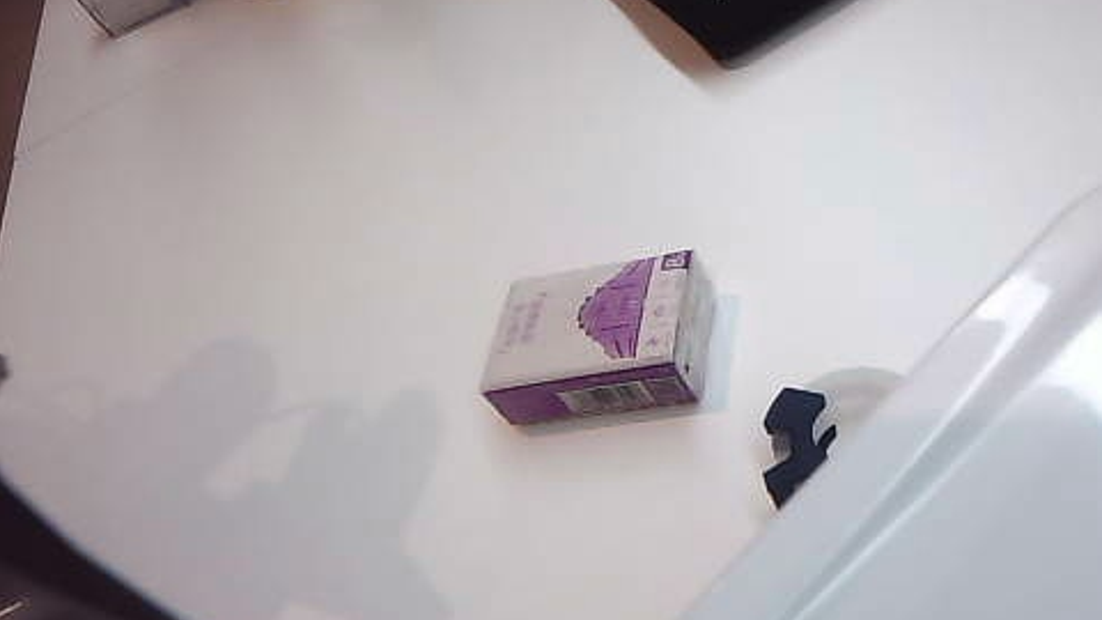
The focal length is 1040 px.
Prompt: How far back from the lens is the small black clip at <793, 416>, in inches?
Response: 12.4in

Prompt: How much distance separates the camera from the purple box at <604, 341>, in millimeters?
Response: 351mm

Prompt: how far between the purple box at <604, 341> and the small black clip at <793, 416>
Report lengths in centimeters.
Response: 7.4cm

